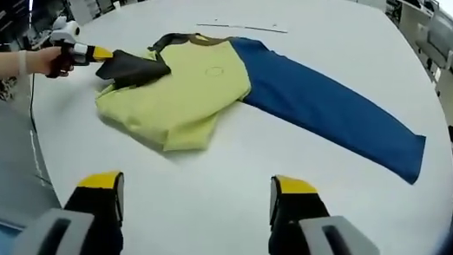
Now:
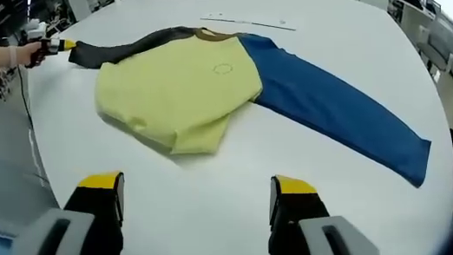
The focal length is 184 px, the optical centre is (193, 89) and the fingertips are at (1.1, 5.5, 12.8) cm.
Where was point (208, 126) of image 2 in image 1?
[198, 124]
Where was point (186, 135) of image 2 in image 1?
[177, 133]
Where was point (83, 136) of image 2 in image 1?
[83, 136]
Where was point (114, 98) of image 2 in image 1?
[112, 100]
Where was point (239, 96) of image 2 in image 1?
[229, 96]
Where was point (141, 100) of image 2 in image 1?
[137, 101]
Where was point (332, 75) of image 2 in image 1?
[322, 75]
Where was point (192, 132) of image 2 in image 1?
[182, 130]
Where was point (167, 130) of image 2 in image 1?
[159, 129]
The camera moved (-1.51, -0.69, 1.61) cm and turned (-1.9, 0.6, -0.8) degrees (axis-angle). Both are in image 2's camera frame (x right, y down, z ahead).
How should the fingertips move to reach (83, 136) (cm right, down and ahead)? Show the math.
In image 1: (83, 136)
Lens distortion: too large to triangulate
Estimated depth ~ 25.5 cm
Right of the camera ~ -18.1 cm
Down from the camera ~ 7.8 cm
From the fingertips = (right, down, depth) - fingertips = (-18.1, 7.8, 25.5) - (1.1, 5.5, 12.8) = (-19.2, 2.3, 12.7) cm
If I closed now, would that point be between the fingertips? no
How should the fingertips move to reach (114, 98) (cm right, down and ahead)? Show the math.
In image 1: (112, 100)
Lens distortion: small
Corrected for the turn = (112, 100) rotated by (1.9, -0.6, 0.8) degrees = (110, 93)
Shift in y = 93 - 98 = -5 px, too small to triangulate
Estimated depth ~ 27.8 cm
Right of the camera ~ -12.8 cm
Down from the camera ~ 1.5 cm
From the fingertips = (right, down, depth) - fingertips = (-12.8, 1.5, 27.8) - (1.1, 5.5, 12.8) = (-13.9, -4.0, 15.0) cm
If I closed now, would that point be between the fingertips? no
